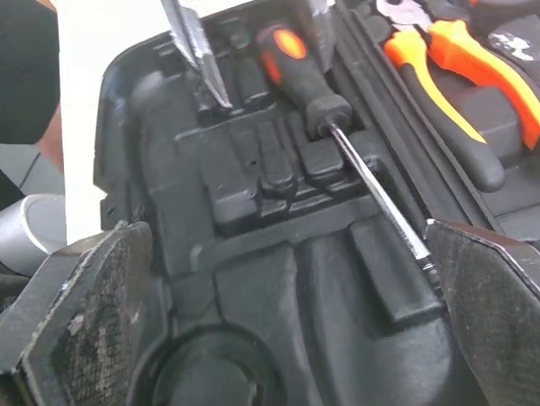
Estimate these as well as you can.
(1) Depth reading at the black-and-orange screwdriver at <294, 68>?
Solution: around 21.7 cm
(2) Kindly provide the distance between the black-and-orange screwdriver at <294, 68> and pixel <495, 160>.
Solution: around 11.1 cm
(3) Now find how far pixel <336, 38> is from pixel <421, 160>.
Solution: around 9.3 cm
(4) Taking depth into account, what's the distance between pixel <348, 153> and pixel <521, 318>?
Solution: around 12.7 cm
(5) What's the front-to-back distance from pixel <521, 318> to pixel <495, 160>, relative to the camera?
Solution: around 10.8 cm
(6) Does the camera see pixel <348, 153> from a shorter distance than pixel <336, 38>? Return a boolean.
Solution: true
